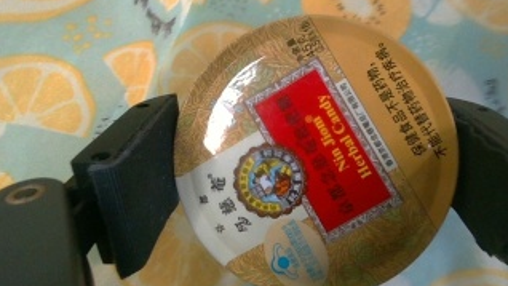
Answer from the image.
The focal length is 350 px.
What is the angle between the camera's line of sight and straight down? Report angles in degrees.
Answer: approx. 20°
